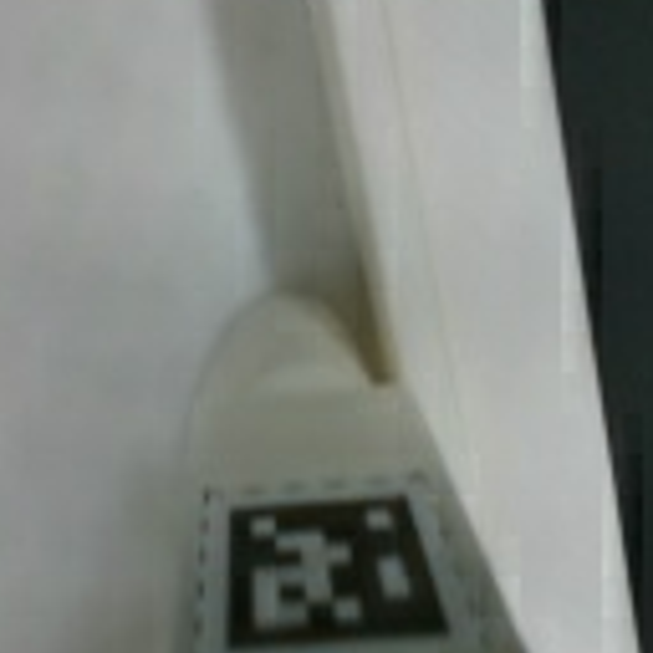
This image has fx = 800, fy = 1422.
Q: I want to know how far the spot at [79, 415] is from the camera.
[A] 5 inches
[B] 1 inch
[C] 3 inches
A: A
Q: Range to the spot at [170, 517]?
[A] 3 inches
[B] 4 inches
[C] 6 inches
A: C
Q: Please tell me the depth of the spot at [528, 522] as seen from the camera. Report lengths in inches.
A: 5 inches.
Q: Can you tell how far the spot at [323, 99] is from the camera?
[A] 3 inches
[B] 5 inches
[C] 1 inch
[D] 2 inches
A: B
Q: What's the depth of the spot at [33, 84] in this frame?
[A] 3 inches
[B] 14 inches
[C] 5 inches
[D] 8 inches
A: C
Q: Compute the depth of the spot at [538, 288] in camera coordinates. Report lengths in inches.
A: 5 inches.
